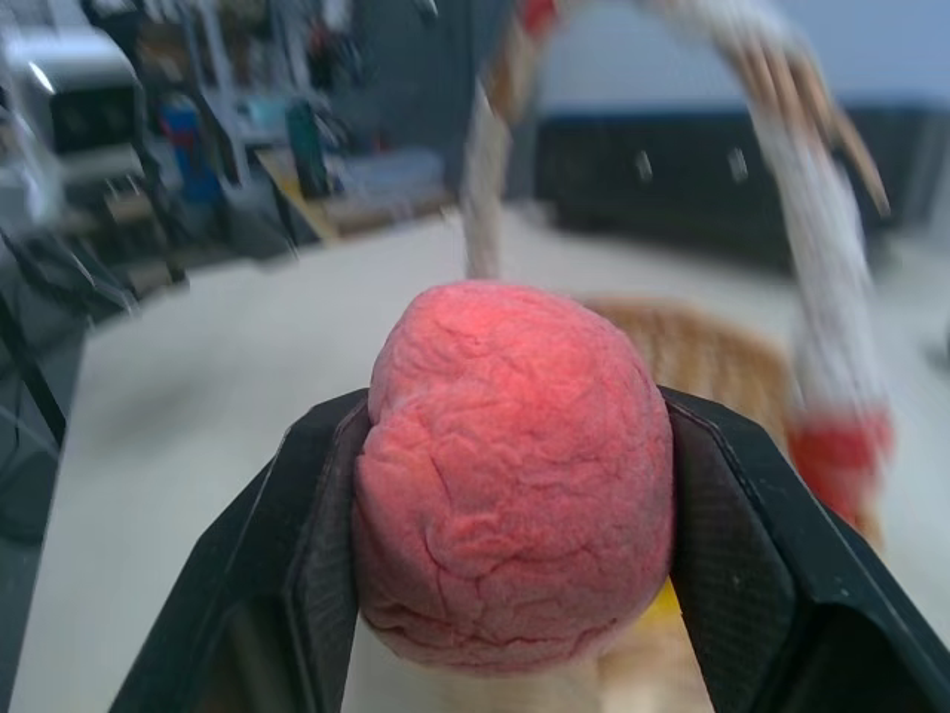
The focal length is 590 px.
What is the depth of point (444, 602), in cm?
6.8
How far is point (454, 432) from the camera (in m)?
0.071
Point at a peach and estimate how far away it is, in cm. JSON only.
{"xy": [512, 471], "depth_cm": 6.8}
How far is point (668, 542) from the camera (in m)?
0.076
